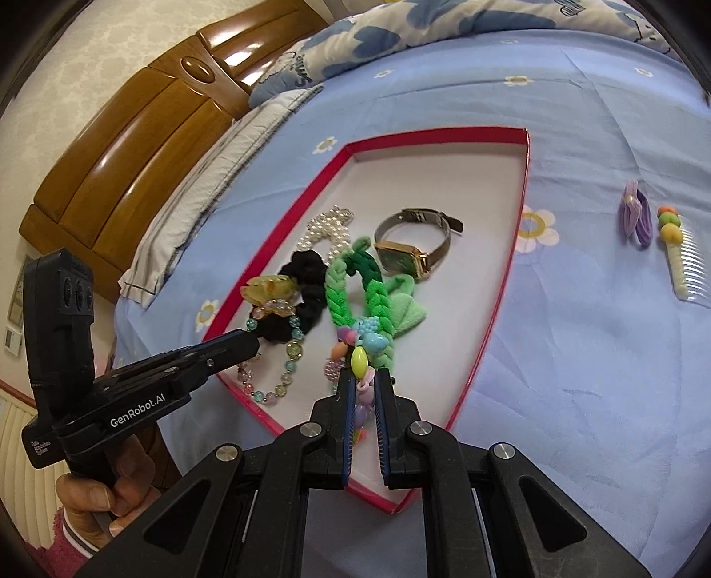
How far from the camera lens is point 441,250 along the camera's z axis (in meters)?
0.170

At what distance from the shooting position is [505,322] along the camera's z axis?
0.138 m

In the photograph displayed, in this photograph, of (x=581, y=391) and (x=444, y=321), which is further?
(x=444, y=321)

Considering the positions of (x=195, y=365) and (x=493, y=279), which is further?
(x=493, y=279)

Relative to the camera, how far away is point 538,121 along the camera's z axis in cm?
19.6

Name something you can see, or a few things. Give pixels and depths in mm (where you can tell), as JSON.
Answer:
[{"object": "purple hair tie", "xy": [635, 218]}, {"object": "small comb clip", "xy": [685, 262]}, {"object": "green braided band", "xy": [350, 284]}, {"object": "gold watch", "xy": [400, 258], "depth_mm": 172}, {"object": "pastel bead bracelet", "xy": [357, 360]}]

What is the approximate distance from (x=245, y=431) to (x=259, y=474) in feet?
0.451

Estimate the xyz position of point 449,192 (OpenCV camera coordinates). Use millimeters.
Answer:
(74, -94, 206)

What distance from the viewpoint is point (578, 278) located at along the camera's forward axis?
125 mm

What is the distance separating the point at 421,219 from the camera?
20.2 centimetres

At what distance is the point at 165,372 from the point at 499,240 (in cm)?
21.2

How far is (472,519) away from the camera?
0.140 feet

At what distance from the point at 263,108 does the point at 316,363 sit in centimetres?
76.9

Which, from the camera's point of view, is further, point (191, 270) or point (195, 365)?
point (191, 270)

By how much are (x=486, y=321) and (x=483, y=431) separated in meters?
0.061

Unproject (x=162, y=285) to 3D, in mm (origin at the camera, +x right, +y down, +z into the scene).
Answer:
(-400, -40, 443)

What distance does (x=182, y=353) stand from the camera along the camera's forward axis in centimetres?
16.4

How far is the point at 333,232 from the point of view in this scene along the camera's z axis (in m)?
0.237
